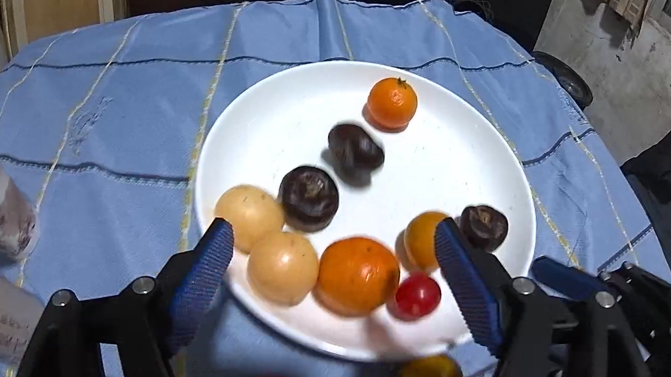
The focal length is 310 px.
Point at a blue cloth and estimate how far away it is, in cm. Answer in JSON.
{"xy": [115, 201], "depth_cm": 19.8}
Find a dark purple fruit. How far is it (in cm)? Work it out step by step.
Location: (307, 192)
Edges: (300, 166), (319, 229)
Span in the image = √((319 − 300)² + (229 − 166)²) = 66 px
Actual span ≈ 4.5 cm
Distance from the camera = focal length × actual span ÷ span in the image = 310 × 4.5 ÷ 66 = 21.1 cm
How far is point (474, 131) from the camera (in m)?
0.273
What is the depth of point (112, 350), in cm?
12.7
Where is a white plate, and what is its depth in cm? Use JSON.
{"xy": [448, 162], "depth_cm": 26.6}
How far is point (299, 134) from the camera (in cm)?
26.2
